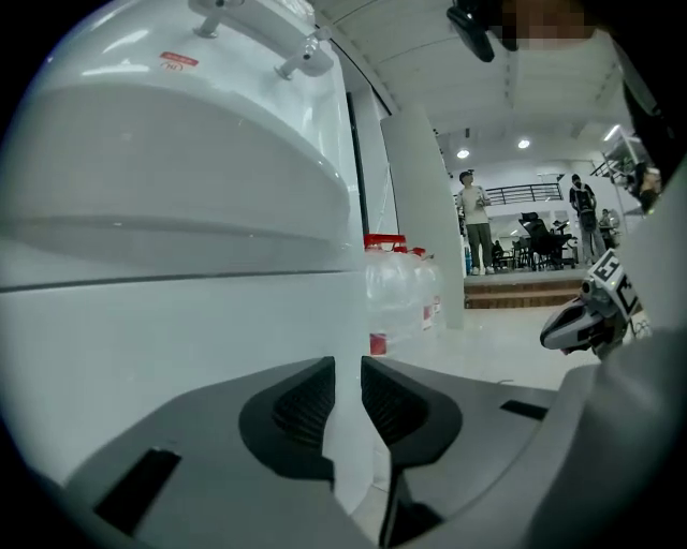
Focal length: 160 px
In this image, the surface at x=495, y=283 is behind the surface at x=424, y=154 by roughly 0.381 meters.
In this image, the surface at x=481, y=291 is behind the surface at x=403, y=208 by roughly 0.325 meters.
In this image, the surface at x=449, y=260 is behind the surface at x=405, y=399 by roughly 0.891 meters.
